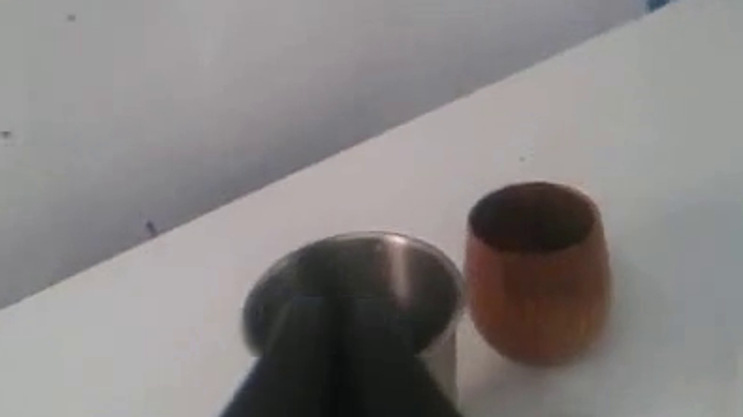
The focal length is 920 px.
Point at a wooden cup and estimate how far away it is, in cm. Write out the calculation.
Pixel: (538, 278)
Opposite edges: (529, 182), (545, 364)
Apparent size = √((545 − 529)² + (364 − 182)²) = 183 px
Real size ≈ 9.5 cm
Depth = focal length × real size ÷ apparent size = 920 × 9.5 ÷ 183 = 47.8 cm
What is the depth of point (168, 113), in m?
0.683
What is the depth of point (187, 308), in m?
0.607
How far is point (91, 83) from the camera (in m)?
0.643
